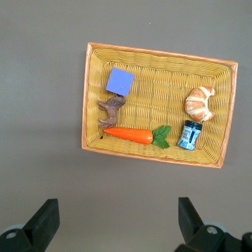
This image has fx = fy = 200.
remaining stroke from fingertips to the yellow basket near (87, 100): 38.9 centimetres
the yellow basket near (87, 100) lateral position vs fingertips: Left 10.5 centimetres
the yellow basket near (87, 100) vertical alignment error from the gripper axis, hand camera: Up 8.5 centimetres
